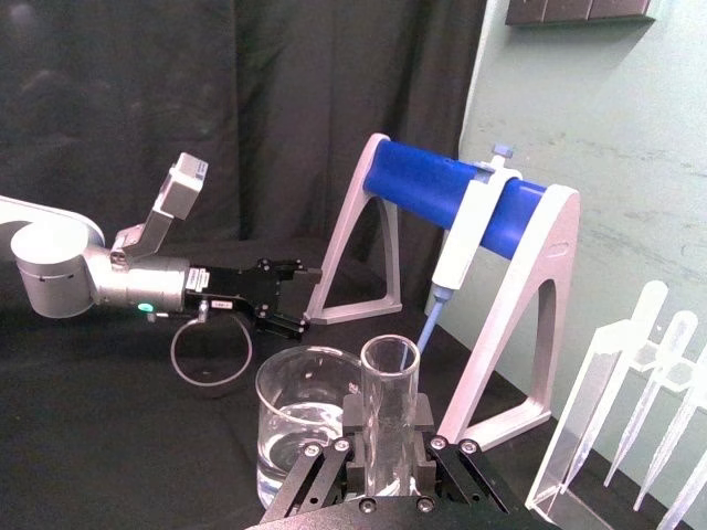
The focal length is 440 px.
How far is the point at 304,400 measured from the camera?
0.39 metres

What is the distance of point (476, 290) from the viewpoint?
102.8 centimetres

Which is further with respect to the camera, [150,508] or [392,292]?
[392,292]

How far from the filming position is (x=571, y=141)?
77.2 centimetres

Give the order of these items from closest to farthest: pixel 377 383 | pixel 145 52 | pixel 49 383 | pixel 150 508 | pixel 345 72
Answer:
pixel 377 383 → pixel 150 508 → pixel 49 383 → pixel 145 52 → pixel 345 72

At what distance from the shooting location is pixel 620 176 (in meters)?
0.71

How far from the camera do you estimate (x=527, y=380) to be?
3.047 ft

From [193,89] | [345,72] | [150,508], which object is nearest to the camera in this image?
[150,508]

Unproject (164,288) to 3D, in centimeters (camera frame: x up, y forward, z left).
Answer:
(-2.3, 43.3, 18.8)

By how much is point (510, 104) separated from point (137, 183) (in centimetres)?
73.9

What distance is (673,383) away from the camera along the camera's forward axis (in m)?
0.29

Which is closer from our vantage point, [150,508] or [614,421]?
[150,508]

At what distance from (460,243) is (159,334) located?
0.41 metres

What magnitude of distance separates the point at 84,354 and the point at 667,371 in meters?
0.58

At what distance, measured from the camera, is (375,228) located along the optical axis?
1063 mm

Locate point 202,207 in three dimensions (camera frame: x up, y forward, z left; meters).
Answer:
(0.116, 0.857, 0.296)

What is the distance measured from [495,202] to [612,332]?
14.6 cm

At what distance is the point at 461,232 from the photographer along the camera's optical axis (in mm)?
401

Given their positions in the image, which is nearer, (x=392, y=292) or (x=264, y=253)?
(x=392, y=292)

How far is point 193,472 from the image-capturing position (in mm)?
389

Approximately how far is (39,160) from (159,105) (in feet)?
0.71

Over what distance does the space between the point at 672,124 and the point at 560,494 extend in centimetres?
55.6

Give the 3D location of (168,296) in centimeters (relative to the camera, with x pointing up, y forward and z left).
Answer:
(-3.1, 43.5, 18.5)
